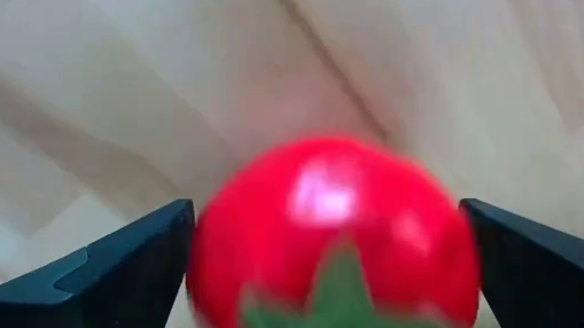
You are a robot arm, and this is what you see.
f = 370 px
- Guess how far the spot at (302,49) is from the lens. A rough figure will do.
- 4 inches
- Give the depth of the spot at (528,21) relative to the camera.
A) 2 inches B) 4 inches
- B
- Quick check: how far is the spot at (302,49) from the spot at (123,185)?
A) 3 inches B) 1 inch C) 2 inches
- A
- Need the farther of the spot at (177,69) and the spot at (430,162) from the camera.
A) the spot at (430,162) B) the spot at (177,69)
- A
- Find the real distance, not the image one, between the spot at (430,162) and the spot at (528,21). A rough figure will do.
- 2 inches
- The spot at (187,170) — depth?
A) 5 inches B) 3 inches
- A
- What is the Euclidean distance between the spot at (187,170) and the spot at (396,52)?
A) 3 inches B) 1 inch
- A
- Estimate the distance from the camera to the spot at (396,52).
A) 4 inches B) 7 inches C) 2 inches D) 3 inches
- A
